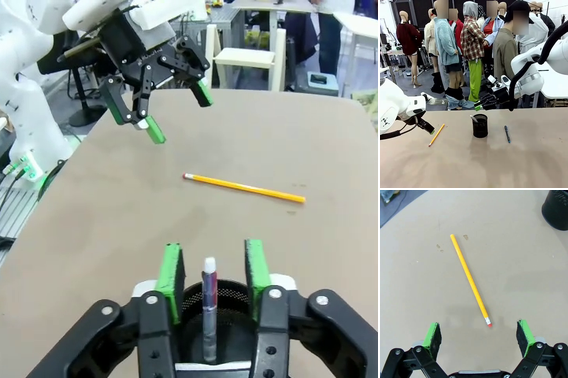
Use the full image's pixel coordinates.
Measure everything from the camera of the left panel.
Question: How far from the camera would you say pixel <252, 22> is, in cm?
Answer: Around 315.3 centimeters

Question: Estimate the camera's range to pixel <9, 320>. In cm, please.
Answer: Around 29.0 centimeters

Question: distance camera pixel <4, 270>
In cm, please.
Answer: Around 34.8 centimeters

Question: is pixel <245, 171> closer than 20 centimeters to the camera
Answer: Nope

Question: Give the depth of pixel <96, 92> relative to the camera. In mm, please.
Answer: Around 2750 millimeters

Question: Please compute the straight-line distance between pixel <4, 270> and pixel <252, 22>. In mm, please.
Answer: Around 3744 millimeters

